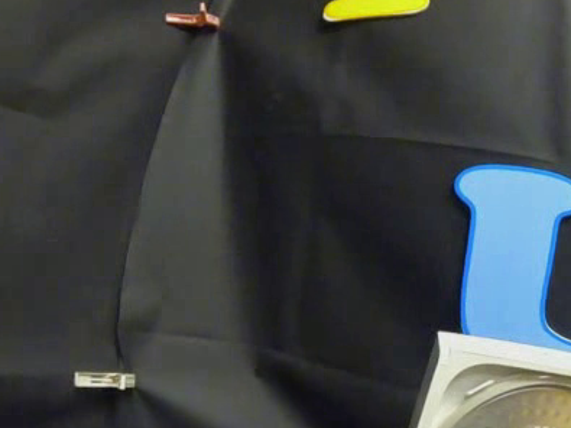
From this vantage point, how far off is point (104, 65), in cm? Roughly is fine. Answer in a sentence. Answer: The depth is 69 centimetres.
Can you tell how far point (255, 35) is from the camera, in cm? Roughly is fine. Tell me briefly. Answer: 84 centimetres, roughly.
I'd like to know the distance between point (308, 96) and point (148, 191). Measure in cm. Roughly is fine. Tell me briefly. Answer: Roughly 31 centimetres in a straight line.
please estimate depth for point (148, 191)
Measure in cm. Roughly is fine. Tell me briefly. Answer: 74 centimetres, roughly.
